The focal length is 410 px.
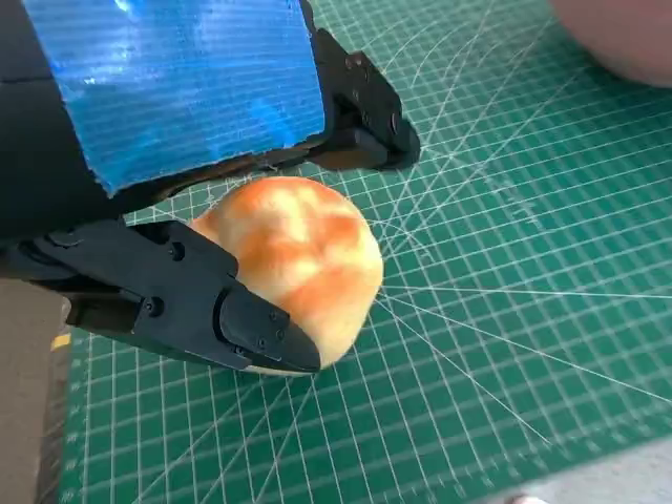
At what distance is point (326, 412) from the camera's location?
0.150 m

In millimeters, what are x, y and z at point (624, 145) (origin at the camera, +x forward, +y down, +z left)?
(207, -56, -147)

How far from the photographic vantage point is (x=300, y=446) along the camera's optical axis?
14.4 centimetres

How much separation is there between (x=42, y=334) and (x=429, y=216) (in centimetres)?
17.8

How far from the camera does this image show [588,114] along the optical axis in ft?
0.724

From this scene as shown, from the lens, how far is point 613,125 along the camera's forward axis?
0.706ft

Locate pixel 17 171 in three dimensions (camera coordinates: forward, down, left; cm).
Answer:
(5.0, -1.0, 3.9)

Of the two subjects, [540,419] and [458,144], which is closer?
[540,419]

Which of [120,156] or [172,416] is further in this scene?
[172,416]

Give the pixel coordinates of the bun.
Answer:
(298, 253)

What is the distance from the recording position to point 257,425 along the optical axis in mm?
149

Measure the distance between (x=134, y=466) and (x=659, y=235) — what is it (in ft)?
0.759

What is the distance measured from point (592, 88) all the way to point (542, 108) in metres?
0.035

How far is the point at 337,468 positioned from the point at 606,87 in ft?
0.802

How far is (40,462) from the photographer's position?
14.7cm

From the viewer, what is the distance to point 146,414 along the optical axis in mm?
153

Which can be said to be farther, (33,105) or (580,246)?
(580,246)

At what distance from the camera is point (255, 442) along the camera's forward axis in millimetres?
146
